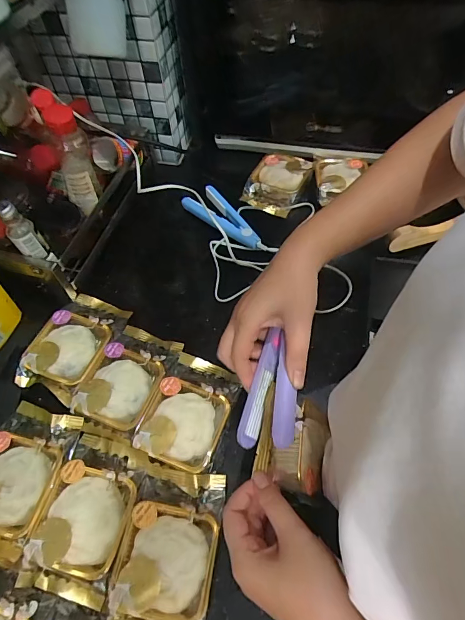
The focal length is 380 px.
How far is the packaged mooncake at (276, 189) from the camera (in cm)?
66.1
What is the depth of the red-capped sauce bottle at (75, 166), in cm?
51.4
